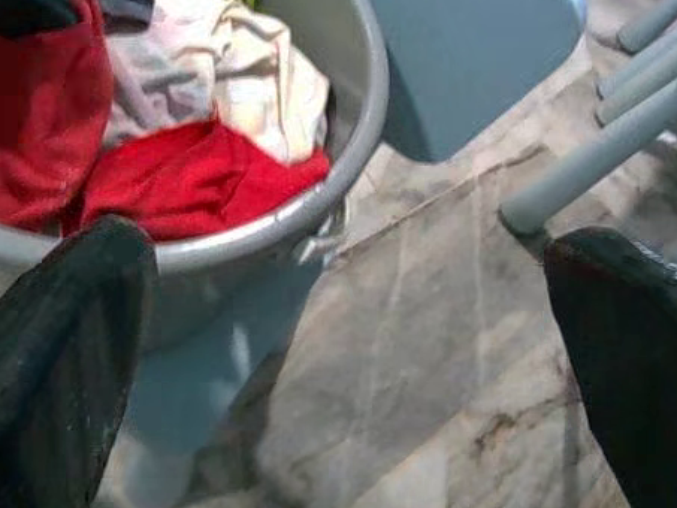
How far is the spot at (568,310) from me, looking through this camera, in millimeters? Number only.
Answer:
99
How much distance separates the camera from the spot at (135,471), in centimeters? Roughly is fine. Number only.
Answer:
81
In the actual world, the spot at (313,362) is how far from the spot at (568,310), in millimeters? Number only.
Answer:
875
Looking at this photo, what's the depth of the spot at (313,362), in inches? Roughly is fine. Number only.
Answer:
38
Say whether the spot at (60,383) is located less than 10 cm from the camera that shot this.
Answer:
Yes
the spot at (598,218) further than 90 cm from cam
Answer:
Yes
